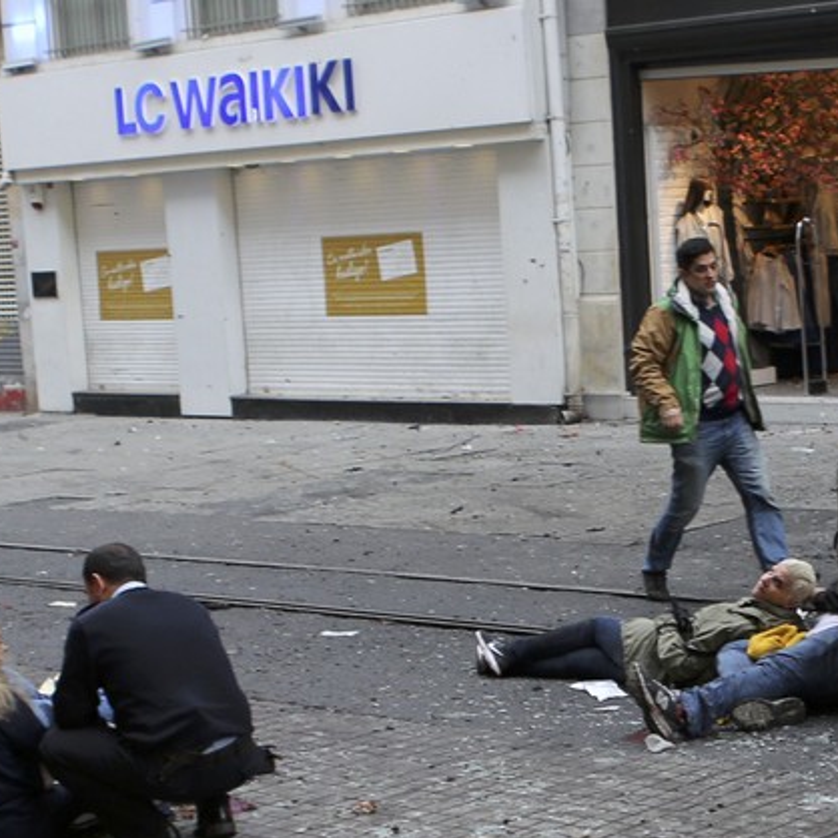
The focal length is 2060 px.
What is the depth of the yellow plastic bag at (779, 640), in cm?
820.3
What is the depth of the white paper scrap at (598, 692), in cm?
876.6
